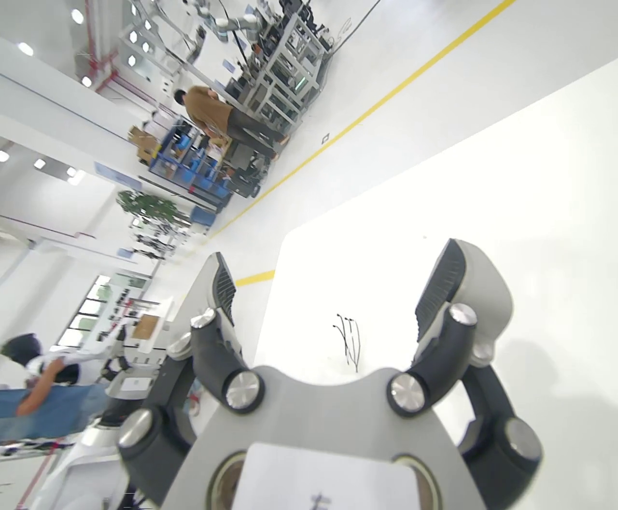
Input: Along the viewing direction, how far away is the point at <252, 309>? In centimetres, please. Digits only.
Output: 217.9
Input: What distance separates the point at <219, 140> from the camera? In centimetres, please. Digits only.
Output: 377.5
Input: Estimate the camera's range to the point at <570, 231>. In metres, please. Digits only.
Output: 0.248
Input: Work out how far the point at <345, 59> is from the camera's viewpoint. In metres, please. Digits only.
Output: 3.082
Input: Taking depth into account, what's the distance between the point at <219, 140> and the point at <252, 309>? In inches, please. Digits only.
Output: 123.1
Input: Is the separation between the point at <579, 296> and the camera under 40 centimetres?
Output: yes
